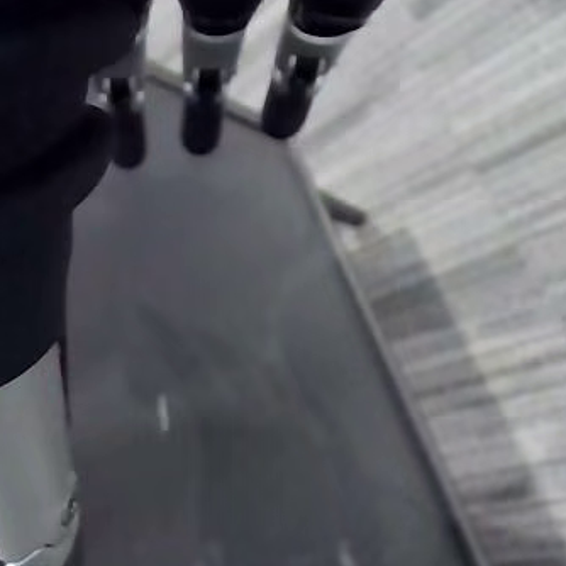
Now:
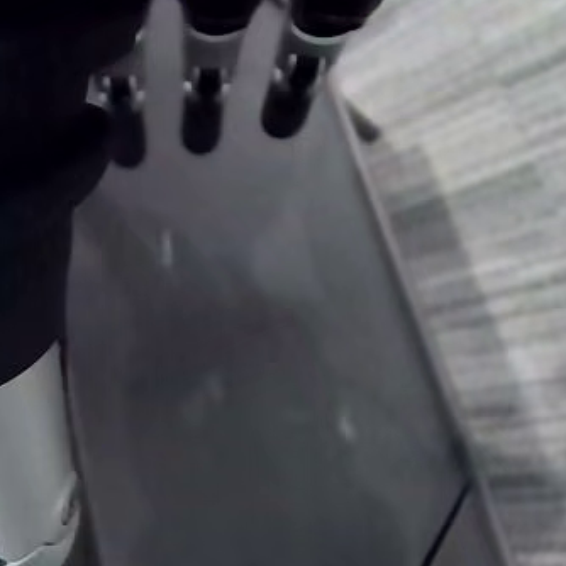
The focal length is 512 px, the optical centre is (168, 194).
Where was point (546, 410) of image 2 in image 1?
[558, 491]
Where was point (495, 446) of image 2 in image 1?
[512, 529]
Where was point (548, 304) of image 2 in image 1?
[547, 383]
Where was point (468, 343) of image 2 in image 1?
[474, 423]
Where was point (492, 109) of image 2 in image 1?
[471, 193]
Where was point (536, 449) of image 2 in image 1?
[553, 532]
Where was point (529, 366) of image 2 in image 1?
[536, 446]
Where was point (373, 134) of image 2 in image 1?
[359, 219]
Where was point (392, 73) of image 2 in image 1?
[374, 160]
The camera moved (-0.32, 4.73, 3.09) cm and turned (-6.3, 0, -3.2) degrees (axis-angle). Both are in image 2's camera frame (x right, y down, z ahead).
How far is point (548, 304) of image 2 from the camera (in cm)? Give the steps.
Match in image 1: (547, 383)
Lens distortion: small
Corrected for the turn = (547, 383) rotated by (6.3, 0, 3.2) degrees = (524, 341)
Shift in y = 341 − 304 = 37 px
Pixels from centre = 341 − 194 = 147 px
Depth = (focal length × move down − pixels from centre × move ahead) ÷ shift = (512 × 4.73 − 147 × 3.09) ÷ 37 = (2421.76 − 454.23) ÷ 37 = 1967.53 ÷ 37 = 53.2 cm
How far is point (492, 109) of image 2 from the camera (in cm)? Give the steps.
Match in image 1: (471, 193)
Lens distortion: small
Corrected for the turn = (471, 193) rotated by (6.3, 0, 3.2) degrees = (474, 154)
Shift in y = 154 − 109 = 45 px
Pixels from centre = 154 − 194 = -40 px
Depth = (focal length × move down − pixels from centre × move ahead) ÷ shift = (512 × 4.73 − (-40) × 3.09) ÷ 45 = (2421.76 − (-123.6)) ÷ 45 = 2545.36 ÷ 45 = 56.6 cm
